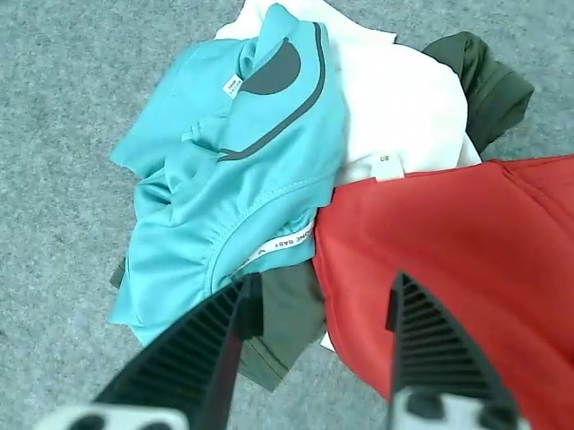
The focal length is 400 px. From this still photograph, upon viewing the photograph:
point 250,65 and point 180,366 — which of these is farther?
point 250,65

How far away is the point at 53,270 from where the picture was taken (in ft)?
0.99

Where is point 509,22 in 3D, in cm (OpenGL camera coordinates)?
(16.3, 14.1, -29.5)

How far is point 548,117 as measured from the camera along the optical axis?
0.949 ft

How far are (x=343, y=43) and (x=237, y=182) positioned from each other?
114 mm

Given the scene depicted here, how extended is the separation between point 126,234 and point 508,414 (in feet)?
0.91

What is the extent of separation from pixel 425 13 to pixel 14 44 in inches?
12.51

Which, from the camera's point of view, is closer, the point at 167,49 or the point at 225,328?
the point at 225,328

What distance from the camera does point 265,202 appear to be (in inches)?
9.25

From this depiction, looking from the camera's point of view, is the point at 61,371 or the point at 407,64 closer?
the point at 407,64

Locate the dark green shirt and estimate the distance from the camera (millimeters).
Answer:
(484,76), 270 millimeters

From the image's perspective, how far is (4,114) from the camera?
1.031ft

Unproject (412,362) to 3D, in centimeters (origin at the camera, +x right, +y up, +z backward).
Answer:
(2.8, -3.3, -9.1)

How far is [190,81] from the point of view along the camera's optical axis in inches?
11.24

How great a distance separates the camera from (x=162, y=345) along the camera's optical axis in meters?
0.10

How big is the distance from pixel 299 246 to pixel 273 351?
0.08m

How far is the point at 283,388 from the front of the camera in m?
0.29

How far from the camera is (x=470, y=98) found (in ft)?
0.89

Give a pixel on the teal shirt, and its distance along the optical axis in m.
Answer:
(233, 161), 0.212 m
